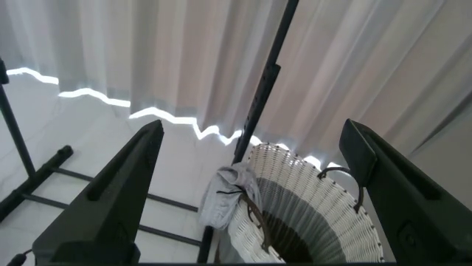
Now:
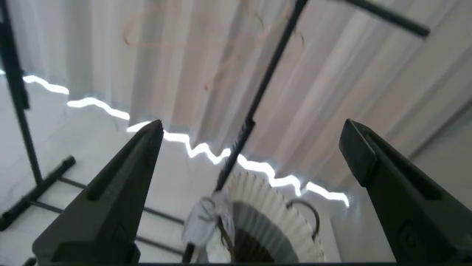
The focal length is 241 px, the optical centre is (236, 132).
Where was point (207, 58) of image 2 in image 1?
[209, 25]
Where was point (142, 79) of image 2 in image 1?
[140, 58]
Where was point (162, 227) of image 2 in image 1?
[174, 216]
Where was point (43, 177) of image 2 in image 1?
[37, 170]
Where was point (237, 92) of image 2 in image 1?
[246, 63]
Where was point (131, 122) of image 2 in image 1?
[133, 109]
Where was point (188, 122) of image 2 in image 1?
[194, 103]
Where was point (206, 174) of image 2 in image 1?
[217, 157]
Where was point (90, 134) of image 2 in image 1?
[87, 123]
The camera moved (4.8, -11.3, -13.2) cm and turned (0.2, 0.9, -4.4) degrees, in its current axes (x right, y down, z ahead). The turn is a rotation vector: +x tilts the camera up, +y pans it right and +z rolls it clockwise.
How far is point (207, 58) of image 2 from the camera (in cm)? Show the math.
Match in image 1: (209, 25)
Lens distortion: small
With the camera's turn undone = (209, 25) rotated by (-0.2, -0.9, 4.4) degrees = (213, 24)
Disparity in y = 24 - 58 = -34 px
Pixels from centre = 24 - 132 = -108 px
Depth = (focal length * move down - pixels from centre * move ahead) / disparity = (241 * (-11.3) - (-108) * (-13.2)) / (-34) = (-2723.3 - 1425.6) / (-34) = -4148.9 / (-34) = 122.0 cm
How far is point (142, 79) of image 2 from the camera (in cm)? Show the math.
Match in image 1: (140, 58)
Lens distortion: small
With the camera's turn undone = (140, 58) rotated by (-0.2, -0.9, 4.4) degrees = (142, 51)
Disparity in y = 51 - 79 = -28 px
Pixels from centre = 51 - 132 = -81 px
Depth = (focal length * move down - pixels from centre * move ahead) / disparity = (241 * (-11.3) - (-81) * (-13.2)) / (-28) = (-2723.3 - 1069.2) / (-28) = -3792.5 / (-28) = 135.4 cm
